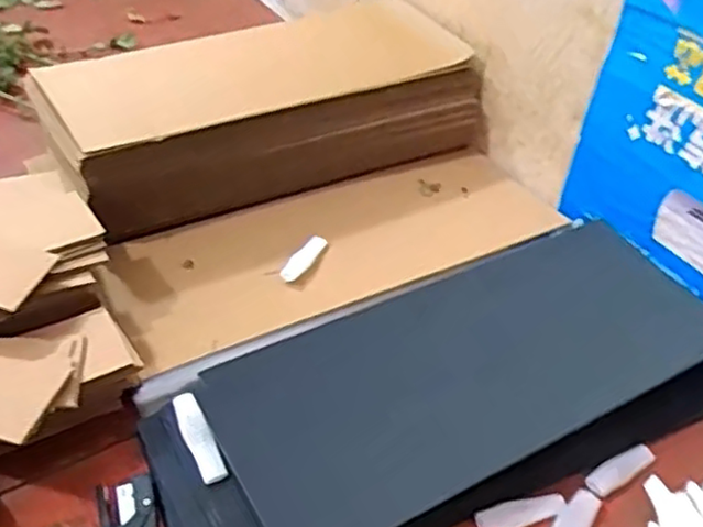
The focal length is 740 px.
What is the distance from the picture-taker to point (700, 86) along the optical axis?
79.5 centimetres

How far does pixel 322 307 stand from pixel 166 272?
0.660 ft

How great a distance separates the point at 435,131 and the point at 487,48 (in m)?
0.14

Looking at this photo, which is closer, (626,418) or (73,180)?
(626,418)

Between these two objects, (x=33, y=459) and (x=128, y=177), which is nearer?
(x=33, y=459)

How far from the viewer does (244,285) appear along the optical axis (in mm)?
865

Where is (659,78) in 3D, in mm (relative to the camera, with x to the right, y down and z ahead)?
(351, -211, 838)

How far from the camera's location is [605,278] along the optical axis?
2.903ft

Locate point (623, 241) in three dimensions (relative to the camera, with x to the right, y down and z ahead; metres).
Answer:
(0.349, -0.028, 0.944)

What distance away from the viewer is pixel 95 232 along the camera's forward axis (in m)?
0.76

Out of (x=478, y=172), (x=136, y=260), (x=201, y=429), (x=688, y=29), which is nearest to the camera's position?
(x=201, y=429)

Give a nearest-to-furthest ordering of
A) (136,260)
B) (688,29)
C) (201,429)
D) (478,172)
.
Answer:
(201,429)
(688,29)
(136,260)
(478,172)

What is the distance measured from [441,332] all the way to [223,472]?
0.27 meters

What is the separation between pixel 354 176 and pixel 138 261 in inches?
12.61

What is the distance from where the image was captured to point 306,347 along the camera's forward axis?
0.76 m

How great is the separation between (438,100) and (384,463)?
0.55 meters

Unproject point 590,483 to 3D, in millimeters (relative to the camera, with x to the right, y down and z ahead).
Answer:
(233, 214, 715)

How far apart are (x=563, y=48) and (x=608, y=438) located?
19.87 inches

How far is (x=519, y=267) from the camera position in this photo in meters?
0.89

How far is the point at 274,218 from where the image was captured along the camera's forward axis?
0.96m

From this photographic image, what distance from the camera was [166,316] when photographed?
0.82 metres

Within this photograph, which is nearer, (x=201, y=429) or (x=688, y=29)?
(x=201, y=429)

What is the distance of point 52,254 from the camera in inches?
28.78
